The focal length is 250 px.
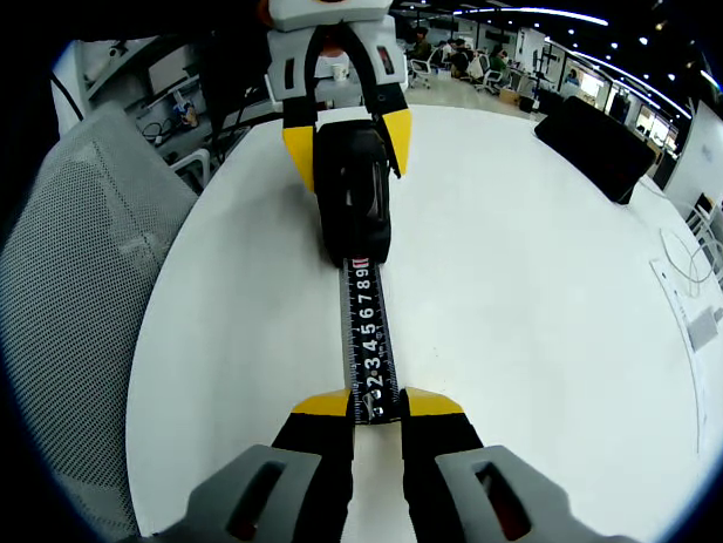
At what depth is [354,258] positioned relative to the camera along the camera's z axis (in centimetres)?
15.9

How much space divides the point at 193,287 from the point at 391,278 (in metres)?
0.160

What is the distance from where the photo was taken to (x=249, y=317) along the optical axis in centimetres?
15.4

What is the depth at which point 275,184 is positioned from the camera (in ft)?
0.823

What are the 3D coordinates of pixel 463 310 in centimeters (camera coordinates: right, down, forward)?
(6.4, 2.4, 14.6)

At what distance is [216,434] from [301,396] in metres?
0.063

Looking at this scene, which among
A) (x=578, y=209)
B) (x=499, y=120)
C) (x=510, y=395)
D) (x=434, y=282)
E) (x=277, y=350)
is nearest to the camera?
(x=510, y=395)

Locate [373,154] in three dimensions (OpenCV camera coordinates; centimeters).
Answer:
(0.6, -6.3, 12.4)

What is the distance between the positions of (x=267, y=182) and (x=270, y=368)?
208 mm

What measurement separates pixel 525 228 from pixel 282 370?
0.733 ft

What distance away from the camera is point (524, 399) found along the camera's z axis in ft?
0.351

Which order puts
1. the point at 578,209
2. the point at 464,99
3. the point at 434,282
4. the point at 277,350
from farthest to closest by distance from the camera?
the point at 464,99 → the point at 578,209 → the point at 434,282 → the point at 277,350

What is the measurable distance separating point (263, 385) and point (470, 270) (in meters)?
0.155

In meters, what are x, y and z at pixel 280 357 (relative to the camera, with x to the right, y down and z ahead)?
(-0.048, 0.050, 0.136)

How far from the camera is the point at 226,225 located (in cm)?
21.6

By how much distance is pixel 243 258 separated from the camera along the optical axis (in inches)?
7.35

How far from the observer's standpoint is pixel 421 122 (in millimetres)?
345

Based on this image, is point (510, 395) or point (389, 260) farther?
point (389, 260)

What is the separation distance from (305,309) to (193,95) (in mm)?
1272

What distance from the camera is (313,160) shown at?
0.469ft

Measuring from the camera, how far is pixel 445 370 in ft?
0.410

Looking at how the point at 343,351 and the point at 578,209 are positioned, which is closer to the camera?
the point at 343,351

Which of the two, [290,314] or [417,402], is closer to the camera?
[417,402]
